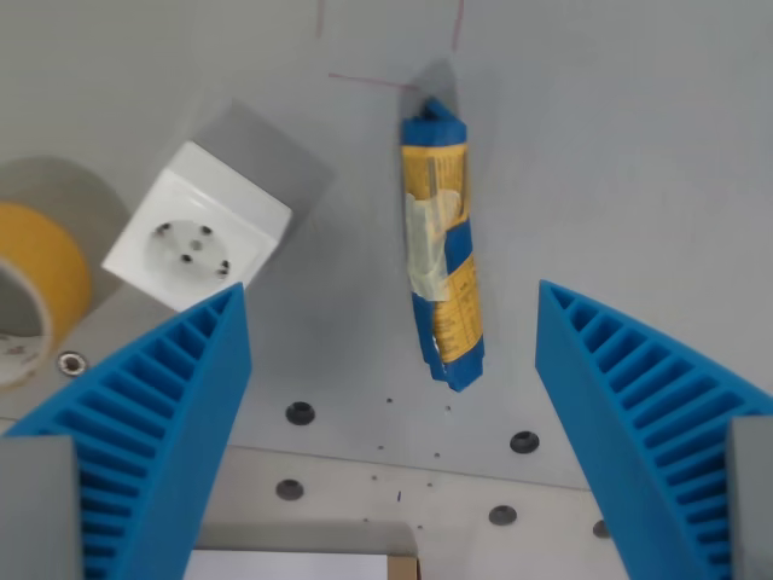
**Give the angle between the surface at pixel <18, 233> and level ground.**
89°

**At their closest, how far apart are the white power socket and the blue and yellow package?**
6 cm

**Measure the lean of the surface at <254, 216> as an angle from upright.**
2°

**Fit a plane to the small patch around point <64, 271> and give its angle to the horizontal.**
89°

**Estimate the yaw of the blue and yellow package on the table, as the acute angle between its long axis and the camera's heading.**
8°

